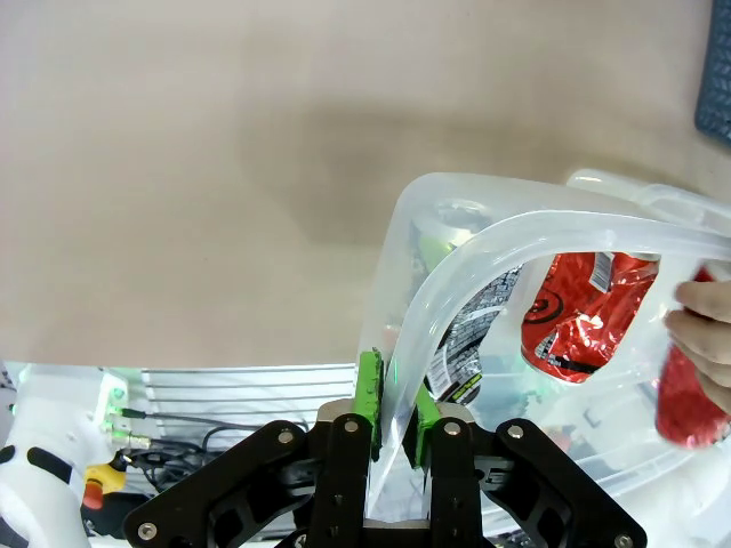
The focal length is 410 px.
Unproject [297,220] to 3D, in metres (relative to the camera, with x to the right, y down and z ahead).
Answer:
(-0.051, -0.044, 0.305)

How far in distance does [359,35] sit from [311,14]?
3.6cm

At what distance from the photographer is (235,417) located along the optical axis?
596 mm

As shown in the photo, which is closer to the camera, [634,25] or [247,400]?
[634,25]

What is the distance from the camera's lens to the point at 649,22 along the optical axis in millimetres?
269

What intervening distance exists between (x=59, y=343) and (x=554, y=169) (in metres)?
0.476

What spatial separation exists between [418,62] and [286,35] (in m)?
0.093

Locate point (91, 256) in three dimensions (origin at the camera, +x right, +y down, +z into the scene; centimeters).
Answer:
(-21.4, -1.9, 27.6)

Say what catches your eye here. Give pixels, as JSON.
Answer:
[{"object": "wrapper", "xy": [463, 343]}, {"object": "red can", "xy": [586, 314]}]

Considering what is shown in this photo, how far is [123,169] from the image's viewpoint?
250 millimetres

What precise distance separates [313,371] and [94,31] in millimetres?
506

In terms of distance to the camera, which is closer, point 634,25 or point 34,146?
point 34,146

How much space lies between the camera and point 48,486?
310 millimetres

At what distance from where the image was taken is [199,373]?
21.35 inches

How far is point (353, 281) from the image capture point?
1.136 ft

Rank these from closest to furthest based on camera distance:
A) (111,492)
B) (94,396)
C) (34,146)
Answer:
(34,146), (94,396), (111,492)

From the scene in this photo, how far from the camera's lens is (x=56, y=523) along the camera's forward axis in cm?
28.8

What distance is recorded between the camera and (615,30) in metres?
0.270
